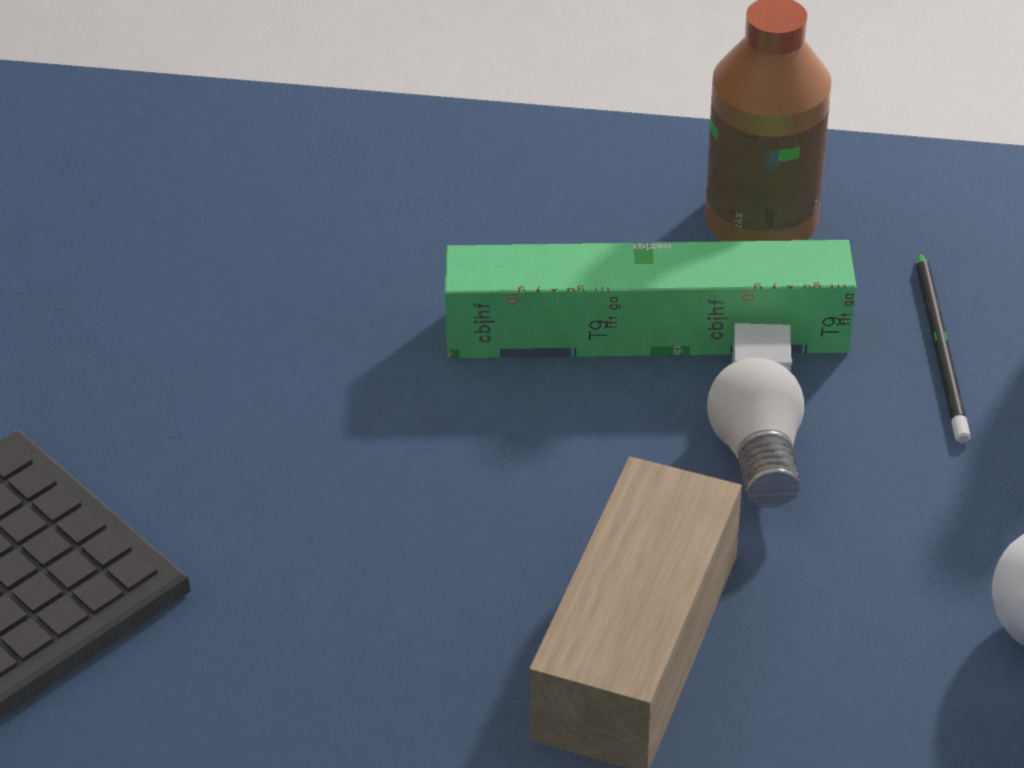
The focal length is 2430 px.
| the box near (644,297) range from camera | 117.1 cm. |
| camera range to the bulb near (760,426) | 111.2 cm. |
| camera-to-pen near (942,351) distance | 118.8 cm. |
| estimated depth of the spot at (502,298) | 117.1 cm. |
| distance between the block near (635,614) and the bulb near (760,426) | 13.7 cm. |
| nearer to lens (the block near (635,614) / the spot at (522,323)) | The block near (635,614). |
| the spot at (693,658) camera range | 105.7 cm. |
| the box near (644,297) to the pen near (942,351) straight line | 15.0 cm. |
